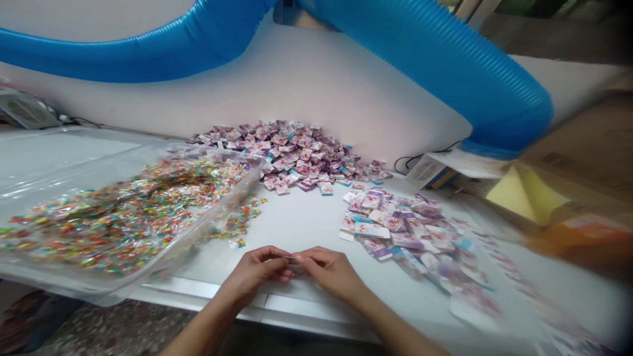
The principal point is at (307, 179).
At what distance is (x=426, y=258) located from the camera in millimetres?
349

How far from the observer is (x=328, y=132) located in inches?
28.77

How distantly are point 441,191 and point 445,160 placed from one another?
0.745 feet

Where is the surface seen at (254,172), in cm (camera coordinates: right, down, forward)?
(-15.9, -2.9, 47.2)

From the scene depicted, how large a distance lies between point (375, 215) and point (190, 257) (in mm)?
456

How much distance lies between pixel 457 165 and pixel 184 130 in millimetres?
1217

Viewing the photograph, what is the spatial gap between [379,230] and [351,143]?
1.792ft

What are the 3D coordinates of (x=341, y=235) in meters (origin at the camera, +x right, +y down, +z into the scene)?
(0.090, 0.197, 0.421)

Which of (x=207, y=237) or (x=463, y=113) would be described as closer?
(x=207, y=237)

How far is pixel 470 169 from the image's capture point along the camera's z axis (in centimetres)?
50.7

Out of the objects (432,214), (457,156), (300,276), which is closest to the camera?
(300,276)

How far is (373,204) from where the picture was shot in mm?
456

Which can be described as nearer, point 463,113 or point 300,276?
point 300,276

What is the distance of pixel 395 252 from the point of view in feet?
1.225

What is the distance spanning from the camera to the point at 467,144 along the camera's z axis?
1.694 ft

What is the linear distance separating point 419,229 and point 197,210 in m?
0.594

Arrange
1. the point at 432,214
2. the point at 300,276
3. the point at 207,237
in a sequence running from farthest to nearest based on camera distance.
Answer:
the point at 432,214 → the point at 207,237 → the point at 300,276

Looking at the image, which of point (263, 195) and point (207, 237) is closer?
point (207, 237)

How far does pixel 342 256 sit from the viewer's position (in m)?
0.274

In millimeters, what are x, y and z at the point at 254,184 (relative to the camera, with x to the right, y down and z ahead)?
(-179, 18, 536)

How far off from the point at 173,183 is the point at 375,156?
2.708 ft

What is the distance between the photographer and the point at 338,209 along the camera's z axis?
502 millimetres

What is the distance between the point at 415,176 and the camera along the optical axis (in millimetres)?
729
